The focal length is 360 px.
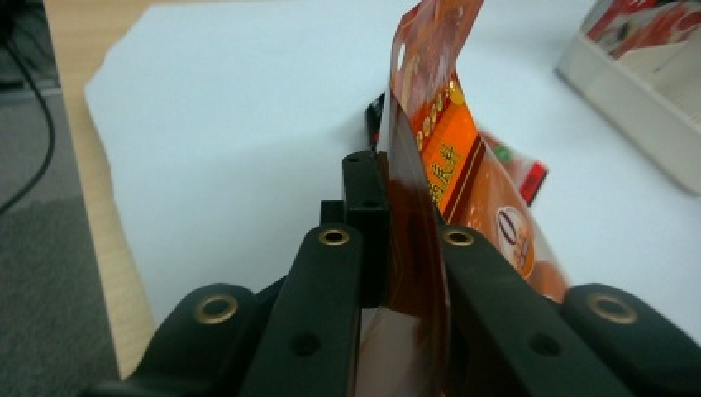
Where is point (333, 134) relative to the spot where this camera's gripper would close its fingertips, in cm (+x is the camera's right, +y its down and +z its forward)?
(-1.9, -4.7, 18.4)

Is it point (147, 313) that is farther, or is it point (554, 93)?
point (554, 93)

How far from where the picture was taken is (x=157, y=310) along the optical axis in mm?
189

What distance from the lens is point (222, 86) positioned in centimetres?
29.3

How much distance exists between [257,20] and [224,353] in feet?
1.23

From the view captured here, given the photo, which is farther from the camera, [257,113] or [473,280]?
[257,113]

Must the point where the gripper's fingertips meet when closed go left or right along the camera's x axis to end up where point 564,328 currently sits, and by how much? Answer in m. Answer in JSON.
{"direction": "right", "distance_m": 0.028}

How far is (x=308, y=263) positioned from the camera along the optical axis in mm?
70

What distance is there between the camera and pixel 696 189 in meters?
0.35

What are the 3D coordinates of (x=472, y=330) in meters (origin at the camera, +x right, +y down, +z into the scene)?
(0.020, 0.022, 0.059)

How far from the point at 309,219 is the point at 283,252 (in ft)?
0.10

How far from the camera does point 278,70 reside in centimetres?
32.2

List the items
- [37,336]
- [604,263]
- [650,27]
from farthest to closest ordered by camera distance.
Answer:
[37,336], [650,27], [604,263]

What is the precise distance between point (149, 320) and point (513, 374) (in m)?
0.21

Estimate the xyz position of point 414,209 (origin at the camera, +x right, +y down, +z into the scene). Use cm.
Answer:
(1.4, 0.2, 8.0)

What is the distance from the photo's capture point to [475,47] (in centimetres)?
43.3

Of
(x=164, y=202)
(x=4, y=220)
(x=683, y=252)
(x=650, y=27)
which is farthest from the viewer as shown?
(x=4, y=220)

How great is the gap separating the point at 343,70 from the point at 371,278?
0.958ft

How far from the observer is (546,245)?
274 mm

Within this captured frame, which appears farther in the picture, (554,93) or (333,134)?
(554,93)

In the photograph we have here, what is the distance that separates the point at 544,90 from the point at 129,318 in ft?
1.48

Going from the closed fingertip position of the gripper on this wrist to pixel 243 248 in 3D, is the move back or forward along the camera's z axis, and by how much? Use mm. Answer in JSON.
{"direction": "forward", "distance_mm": 110}

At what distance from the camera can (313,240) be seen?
0.08 m

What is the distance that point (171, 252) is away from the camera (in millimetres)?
207

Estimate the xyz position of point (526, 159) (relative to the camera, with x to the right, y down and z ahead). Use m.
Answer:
(0.159, -0.035, 0.323)

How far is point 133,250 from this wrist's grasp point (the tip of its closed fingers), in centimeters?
16.5

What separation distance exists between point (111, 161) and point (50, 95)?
1239 millimetres
